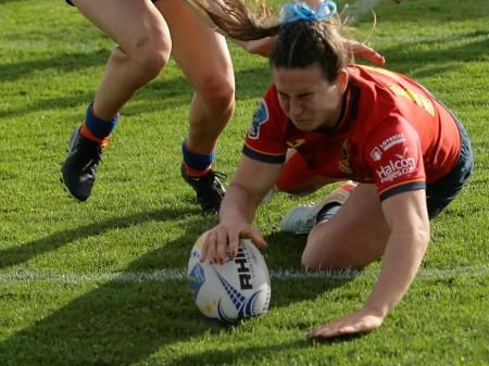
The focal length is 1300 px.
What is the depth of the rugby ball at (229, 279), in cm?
396.9
